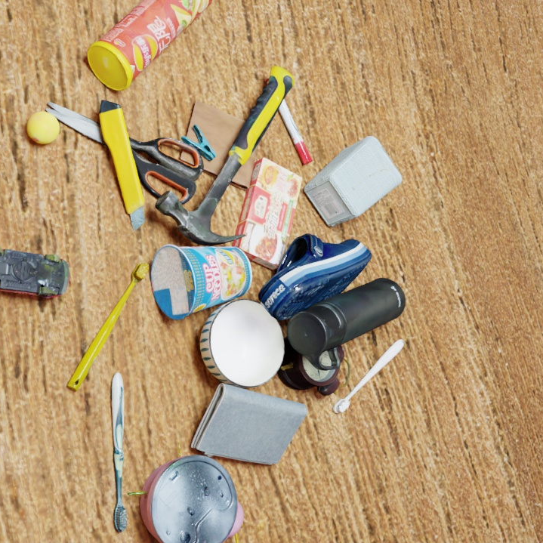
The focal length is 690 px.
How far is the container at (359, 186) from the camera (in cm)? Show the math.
Edge pixels: (315, 209), (389, 156)
Actual size across the view: about 14.0 cm
Size in the image = sqrt((389 - 315)^2 + (209 - 156)^2) = 91 px
Distance = focal length * actual size / size in the image = 690 * 14.0 / 91 = 106.2 cm
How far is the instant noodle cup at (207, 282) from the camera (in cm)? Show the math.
Edge pixels: (150, 282), (251, 282)
Actual size across the view: about 13.3 cm
Size in the image = 251 - 150 = 101 px
Distance = focal length * actual size / size in the image = 690 * 13.3 / 101 = 90.9 cm
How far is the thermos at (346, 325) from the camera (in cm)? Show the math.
Edge pixels: (291, 346), (401, 288)
Actual size across the view: about 17.7 cm
Size in the image = sqrt((401 - 291)^2 + (346 - 288)^2) = 124 px
Distance = focal length * actual size / size in the image = 690 * 17.7 / 124 = 98.5 cm
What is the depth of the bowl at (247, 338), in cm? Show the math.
Edge pixels: (242, 299), (242, 387)
Actual size across the view: about 11.8 cm
Size in the image = 387 - 299 = 88 px
Distance = focal length * actual size / size in the image = 690 * 11.8 / 88 = 92.5 cm
